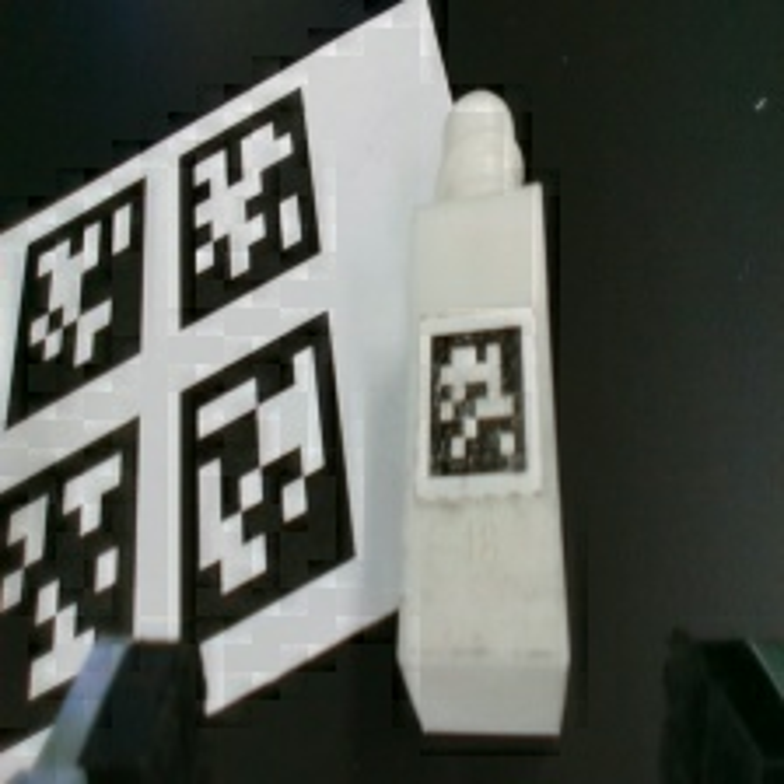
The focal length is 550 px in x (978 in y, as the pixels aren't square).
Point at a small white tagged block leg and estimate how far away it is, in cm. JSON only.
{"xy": [484, 645], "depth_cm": 9.7}
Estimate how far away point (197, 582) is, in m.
0.147
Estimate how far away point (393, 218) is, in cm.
17.3
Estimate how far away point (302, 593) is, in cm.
14.0
